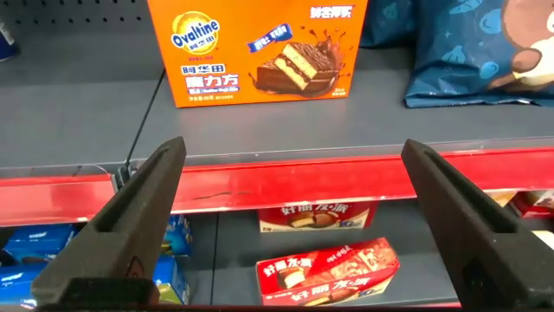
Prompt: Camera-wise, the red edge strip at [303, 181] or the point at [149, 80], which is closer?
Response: The red edge strip at [303, 181] is closer.

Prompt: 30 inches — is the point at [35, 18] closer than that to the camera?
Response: Yes

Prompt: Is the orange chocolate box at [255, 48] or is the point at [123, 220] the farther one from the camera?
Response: That's the orange chocolate box at [255, 48].

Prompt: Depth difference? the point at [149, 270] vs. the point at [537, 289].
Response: 1.0 inches.

